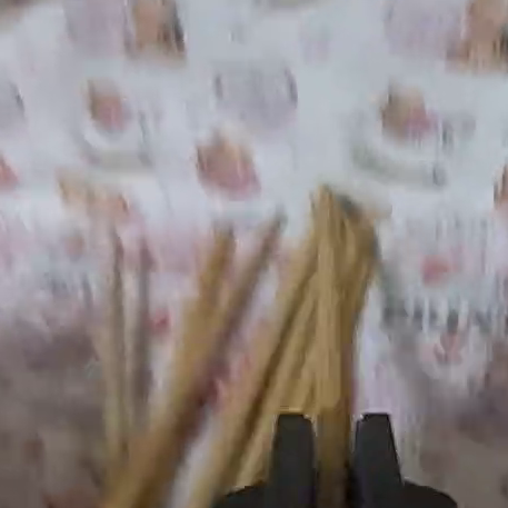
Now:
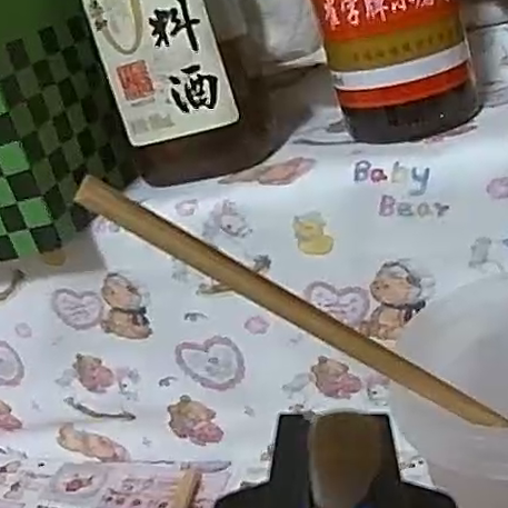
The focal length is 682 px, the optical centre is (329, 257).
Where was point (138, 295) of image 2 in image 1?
[173, 7]
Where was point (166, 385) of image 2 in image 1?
[196, 120]
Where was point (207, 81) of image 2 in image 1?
out of view
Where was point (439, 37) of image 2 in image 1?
out of view
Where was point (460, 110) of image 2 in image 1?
out of view
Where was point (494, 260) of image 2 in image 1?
out of view
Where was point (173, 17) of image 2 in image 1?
out of view
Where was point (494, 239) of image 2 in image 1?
out of view
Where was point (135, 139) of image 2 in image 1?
out of view
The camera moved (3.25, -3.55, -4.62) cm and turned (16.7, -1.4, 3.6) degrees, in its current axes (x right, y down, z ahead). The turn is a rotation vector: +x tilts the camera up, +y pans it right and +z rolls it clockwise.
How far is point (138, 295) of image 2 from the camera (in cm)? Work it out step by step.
In image 1: (173, 7)
Lens distortion: too large to triangulate
Depth by eye ≈ 31.3 cm
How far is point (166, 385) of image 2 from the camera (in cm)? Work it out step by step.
In image 1: (196, 120)
Lens distortion: too large to triangulate
Depth by eye ≈ 33.8 cm
